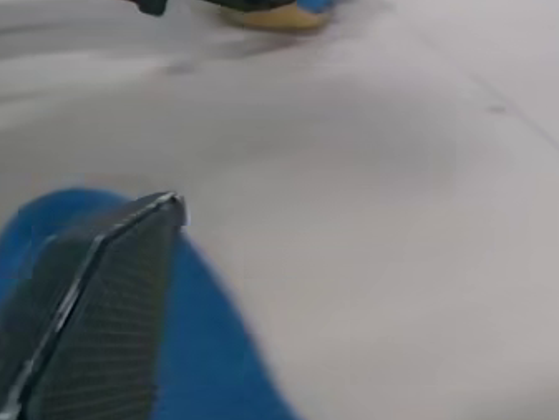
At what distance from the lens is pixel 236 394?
0.20 meters

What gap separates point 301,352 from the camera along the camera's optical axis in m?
0.21

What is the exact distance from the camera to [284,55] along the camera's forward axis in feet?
1.15

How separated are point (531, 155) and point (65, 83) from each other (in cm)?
22.3

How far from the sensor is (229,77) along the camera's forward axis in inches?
12.89

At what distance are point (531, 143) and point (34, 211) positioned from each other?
0.738ft

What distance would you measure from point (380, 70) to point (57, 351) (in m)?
0.31

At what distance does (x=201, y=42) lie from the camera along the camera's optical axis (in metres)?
0.35

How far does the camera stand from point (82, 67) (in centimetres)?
32.2

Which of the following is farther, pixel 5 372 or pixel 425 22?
pixel 425 22

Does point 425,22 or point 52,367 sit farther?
point 425,22

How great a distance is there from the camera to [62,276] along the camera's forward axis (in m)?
0.07

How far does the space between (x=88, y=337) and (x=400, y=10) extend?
382mm

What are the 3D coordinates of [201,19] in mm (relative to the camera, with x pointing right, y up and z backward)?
(-45, 110, -373)

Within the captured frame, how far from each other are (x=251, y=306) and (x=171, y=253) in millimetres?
130

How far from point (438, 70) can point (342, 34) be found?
6.2 cm

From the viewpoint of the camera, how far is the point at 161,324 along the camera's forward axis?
94 mm

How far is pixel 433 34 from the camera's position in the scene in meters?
0.39

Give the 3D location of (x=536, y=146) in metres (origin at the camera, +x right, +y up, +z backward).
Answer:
(0.127, 0.031, -0.311)

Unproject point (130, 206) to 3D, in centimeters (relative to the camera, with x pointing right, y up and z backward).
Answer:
(-2.0, 0.1, -9.2)
